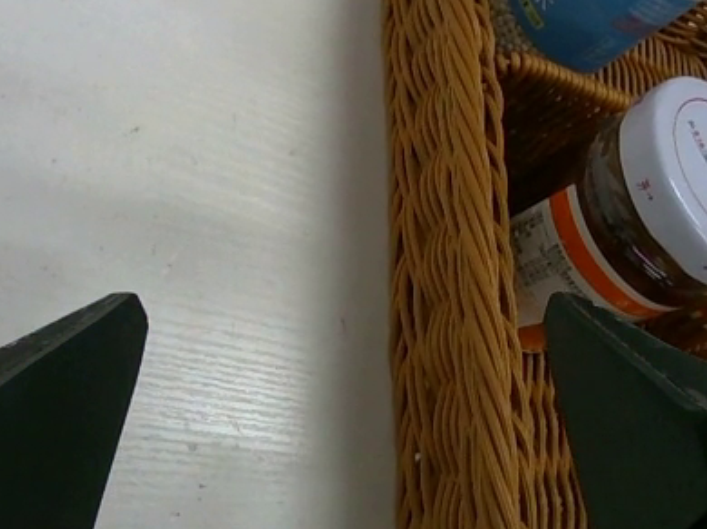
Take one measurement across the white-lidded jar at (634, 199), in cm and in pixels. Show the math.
Actual size ≈ 5.7 cm
Edge pixels: (608, 122), (671, 309)
Size in pixels = √((671 - 608)² + (309 - 122)²) = 197 px
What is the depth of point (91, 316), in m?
0.13
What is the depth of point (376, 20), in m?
0.30
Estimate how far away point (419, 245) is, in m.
0.24
